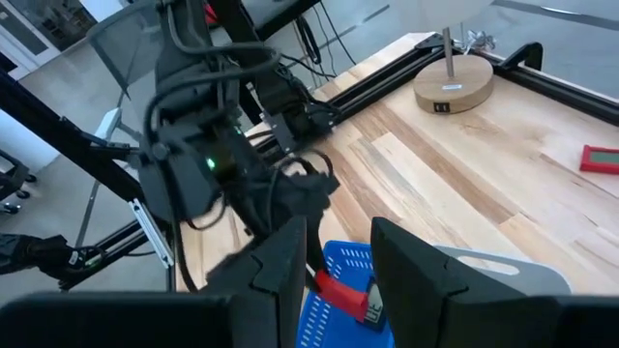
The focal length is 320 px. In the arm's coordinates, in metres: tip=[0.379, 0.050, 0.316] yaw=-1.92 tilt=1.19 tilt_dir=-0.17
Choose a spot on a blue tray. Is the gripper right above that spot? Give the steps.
Blue tray: pixel (330, 330)
Spot straight below the gripper: below the image
Error right in the image ≈ -0.125 m
Error up in the image ≈ 0.087 m
Image right, in the arm's axes = (cos(yaw), sin(yaw)) = (cos(-1.92), sin(-1.92)) = (-0.342, -0.940)
Image up, in the arm's axes = (-sin(yaw), cos(yaw)) = (0.940, -0.342)
Move = error right * image right + error up * image up = -0.125 * (-0.342, -0.940) + 0.087 * (0.940, -0.342) = (0.125, 0.088) m
Goal = tip + move = (0.379, 0.050) + (0.125, 0.088) = (0.504, 0.138) m
Distance to move = sqrt(0.125^2 + 0.088^2) = 0.153 m
Lined up (within 0.02 m)? 0.153 >= 0.02, so no
